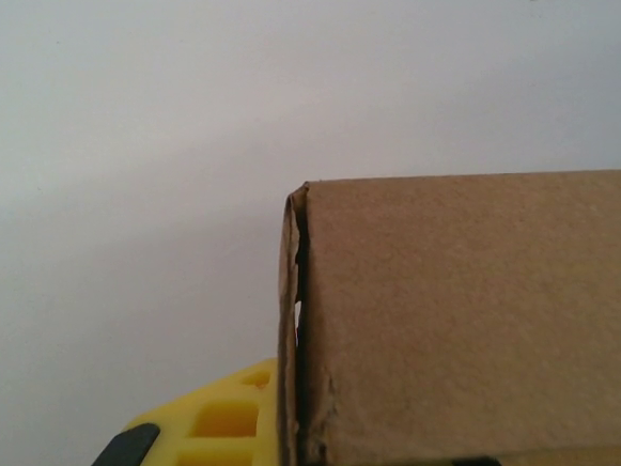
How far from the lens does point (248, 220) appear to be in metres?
0.174

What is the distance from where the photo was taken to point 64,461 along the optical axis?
4.77 inches

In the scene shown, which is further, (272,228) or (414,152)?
(414,152)

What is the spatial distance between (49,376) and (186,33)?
7.80 inches

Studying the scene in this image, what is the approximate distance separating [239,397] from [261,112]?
0.547 ft

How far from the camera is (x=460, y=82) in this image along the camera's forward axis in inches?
9.33

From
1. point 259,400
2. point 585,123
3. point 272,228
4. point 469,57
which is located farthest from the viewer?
point 469,57

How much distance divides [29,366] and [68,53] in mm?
174

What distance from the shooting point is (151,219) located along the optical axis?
0.169m

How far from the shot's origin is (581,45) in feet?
0.883

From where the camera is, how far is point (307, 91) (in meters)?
0.222

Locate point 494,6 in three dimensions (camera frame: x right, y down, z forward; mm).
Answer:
(126, -155, 288)

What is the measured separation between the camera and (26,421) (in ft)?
0.413

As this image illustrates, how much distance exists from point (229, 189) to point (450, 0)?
0.221m

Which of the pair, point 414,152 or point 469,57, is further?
point 469,57

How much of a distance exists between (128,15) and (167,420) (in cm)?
26.2

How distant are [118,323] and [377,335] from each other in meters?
0.119

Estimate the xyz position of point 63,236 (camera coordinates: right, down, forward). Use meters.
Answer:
(-0.098, 0.002, 0.162)

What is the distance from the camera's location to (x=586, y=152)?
0.701ft

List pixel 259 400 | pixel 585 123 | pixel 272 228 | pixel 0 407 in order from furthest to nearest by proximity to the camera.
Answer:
1. pixel 585 123
2. pixel 272 228
3. pixel 0 407
4. pixel 259 400

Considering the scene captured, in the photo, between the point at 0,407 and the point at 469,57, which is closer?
the point at 0,407

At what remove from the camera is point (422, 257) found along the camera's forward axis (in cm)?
6.4

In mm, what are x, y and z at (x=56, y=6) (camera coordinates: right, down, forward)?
(-157, -140, 248)
